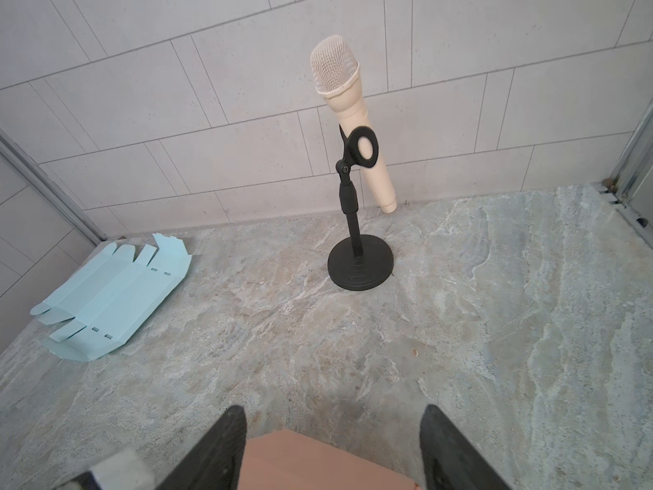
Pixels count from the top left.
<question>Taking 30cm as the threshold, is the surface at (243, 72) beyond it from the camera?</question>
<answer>Yep</answer>
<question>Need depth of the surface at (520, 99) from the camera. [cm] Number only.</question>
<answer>45.8</answer>
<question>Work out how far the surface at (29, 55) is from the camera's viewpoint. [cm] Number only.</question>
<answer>50.3</answer>
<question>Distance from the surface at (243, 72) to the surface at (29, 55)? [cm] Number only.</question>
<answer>37.5</answer>
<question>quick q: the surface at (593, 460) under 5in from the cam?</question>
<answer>Nope</answer>
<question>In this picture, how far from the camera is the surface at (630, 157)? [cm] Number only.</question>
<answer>47.5</answer>
